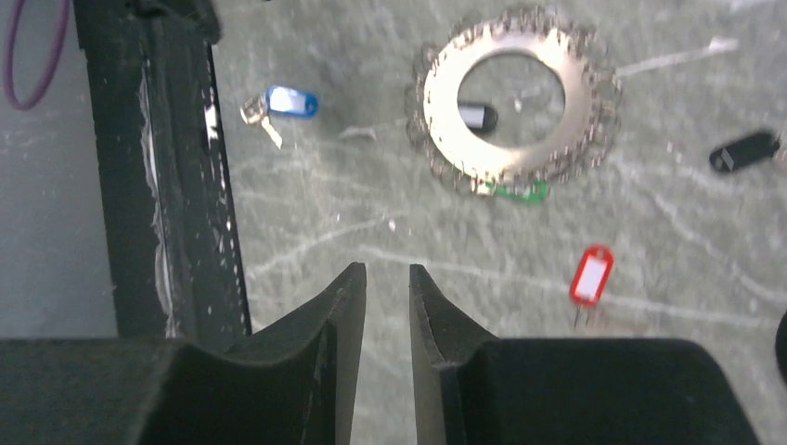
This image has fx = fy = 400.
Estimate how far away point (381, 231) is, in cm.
33.4
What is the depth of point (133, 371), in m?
0.032
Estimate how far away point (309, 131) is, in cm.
34.9
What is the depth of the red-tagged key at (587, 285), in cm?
31.2
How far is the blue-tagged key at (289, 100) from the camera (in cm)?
35.6
